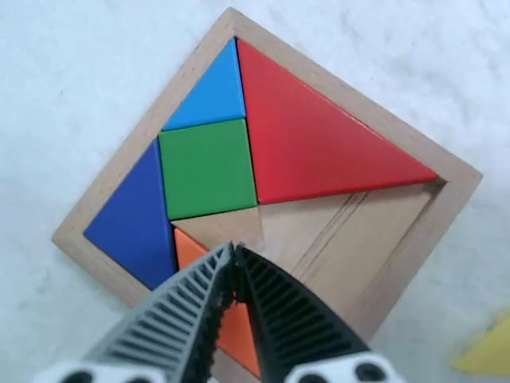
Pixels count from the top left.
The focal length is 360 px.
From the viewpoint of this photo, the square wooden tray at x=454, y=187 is 13.7 cm away.
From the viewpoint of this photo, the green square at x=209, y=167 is 14.1 cm away.
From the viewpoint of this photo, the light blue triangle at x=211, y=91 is 14.4 cm away.
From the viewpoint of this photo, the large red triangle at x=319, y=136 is 14.0 cm away.
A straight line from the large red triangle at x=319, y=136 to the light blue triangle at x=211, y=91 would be 4.6 cm long.
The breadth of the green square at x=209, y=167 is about 3.5 cm.
